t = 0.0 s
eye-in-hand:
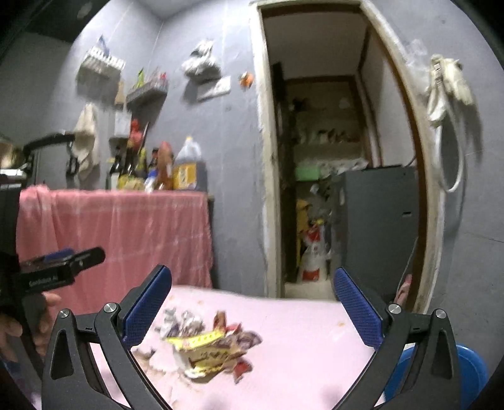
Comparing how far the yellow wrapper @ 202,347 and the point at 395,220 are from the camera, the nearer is the yellow wrapper @ 202,347.
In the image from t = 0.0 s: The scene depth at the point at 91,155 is 631 mm.
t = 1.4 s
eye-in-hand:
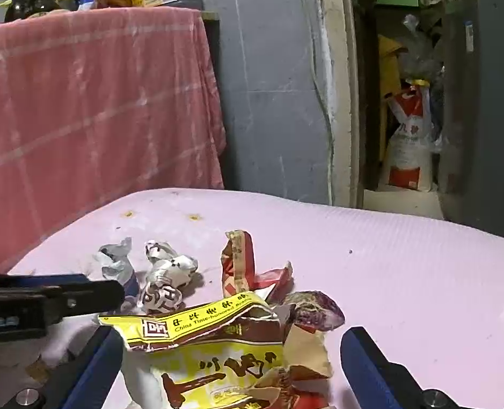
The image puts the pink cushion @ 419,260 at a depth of 214 mm.
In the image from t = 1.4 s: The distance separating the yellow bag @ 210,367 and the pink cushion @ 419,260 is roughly 173 mm.
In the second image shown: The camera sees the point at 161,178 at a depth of 501 mm.
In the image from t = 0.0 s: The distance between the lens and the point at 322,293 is 1297 mm.
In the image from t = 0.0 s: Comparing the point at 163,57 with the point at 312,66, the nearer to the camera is the point at 163,57.
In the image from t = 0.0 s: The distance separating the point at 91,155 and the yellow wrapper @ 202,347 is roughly 903 mm.
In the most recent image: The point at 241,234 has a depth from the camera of 201 mm.
